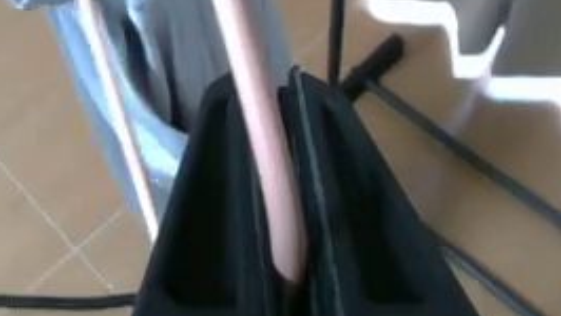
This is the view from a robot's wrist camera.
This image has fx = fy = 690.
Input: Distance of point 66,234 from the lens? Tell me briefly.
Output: About 43.2 inches from the camera.
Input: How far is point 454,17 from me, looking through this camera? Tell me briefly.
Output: Looks like 47.1 inches.
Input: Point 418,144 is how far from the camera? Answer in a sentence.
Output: It's roughly 45.9 inches from the lens.
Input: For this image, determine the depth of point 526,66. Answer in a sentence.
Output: It's 45.6 inches away.
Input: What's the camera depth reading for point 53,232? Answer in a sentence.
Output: It's about 43.4 inches away.
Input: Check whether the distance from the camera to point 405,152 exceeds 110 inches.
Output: Nope
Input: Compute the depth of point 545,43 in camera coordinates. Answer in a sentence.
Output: That's 43.6 inches.
